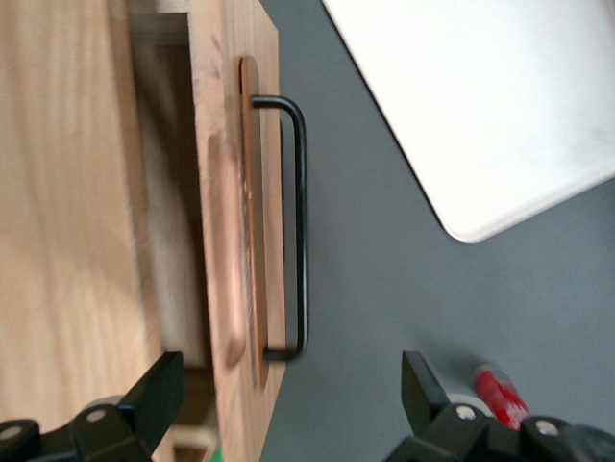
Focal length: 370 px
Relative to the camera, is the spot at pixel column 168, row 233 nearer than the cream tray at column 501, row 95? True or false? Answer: True
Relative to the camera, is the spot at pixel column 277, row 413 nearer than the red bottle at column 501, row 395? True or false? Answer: False
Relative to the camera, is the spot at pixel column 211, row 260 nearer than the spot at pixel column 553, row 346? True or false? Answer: True
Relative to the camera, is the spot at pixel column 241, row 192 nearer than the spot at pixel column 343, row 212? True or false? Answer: True
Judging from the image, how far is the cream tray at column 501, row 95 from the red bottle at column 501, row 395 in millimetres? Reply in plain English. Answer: From the cream tray at column 501, row 95 to the red bottle at column 501, row 395 it is 383 millimeters.
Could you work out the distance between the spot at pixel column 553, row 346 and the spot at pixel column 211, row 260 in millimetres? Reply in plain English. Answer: Taking depth into account, the spot at pixel column 553, row 346 and the spot at pixel column 211, row 260 are 536 millimeters apart.
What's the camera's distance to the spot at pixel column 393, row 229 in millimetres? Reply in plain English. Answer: The spot at pixel column 393, row 229 is at a depth of 493 millimeters.
